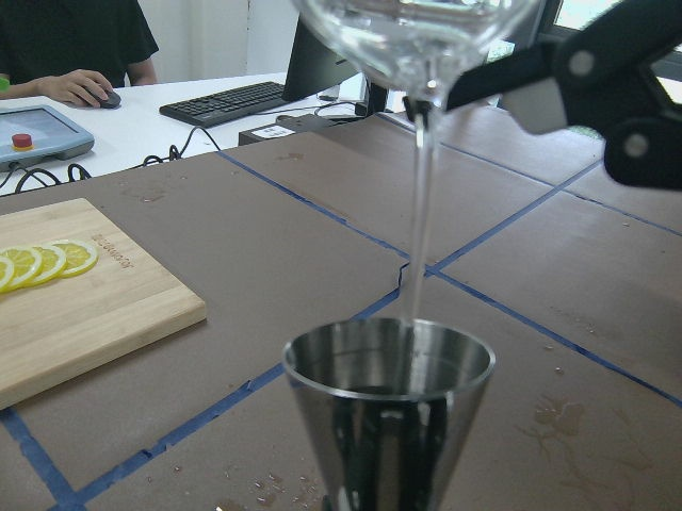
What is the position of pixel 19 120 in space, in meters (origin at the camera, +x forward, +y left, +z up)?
(0.951, 0.621, 0.265)

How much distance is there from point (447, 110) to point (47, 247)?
43.3 centimetres

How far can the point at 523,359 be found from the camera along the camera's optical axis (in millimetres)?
446

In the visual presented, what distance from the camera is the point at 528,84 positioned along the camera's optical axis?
0.115 metres

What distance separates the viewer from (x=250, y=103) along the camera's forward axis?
1.278 metres

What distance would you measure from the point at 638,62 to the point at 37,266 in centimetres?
45.2

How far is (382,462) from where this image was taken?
10.1cm

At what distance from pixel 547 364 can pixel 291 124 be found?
759mm

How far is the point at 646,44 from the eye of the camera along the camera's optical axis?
97 millimetres

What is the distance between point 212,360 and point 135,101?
103.8cm

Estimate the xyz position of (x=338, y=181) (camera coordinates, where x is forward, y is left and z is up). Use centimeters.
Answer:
(72.6, 0.5, 11.3)

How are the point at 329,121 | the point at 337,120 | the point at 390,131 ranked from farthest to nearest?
the point at 337,120, the point at 329,121, the point at 390,131

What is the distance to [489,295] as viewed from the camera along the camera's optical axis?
52.7cm

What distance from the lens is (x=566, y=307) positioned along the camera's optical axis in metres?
0.527

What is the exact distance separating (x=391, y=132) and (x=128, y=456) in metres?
0.780

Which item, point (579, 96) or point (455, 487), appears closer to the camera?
point (579, 96)

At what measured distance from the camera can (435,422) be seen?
0.099 metres

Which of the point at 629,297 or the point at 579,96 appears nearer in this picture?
the point at 579,96

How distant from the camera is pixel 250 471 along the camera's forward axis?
0.317 metres

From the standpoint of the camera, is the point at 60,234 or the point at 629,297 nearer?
the point at 60,234

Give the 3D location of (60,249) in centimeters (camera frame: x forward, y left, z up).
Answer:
(44.7, 25.4, 0.8)

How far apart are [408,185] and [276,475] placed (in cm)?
52.1

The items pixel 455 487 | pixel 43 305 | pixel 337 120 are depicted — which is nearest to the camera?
pixel 455 487
